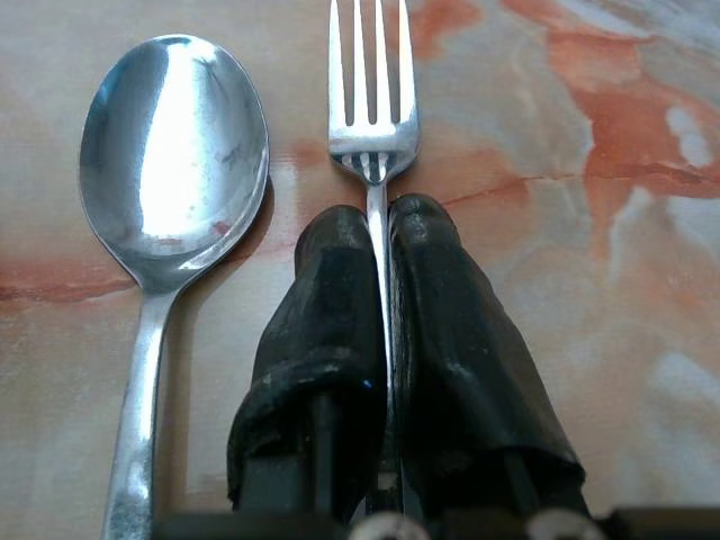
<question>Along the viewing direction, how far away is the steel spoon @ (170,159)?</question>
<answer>10.7 cm</answer>
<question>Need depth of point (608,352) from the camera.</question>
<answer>9.8 cm</answer>
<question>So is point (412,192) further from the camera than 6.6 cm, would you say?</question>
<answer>yep</answer>
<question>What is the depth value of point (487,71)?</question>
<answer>13.7 cm</answer>
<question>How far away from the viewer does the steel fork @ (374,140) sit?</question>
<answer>11.2 cm</answer>
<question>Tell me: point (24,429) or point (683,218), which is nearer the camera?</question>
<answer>point (24,429)</answer>
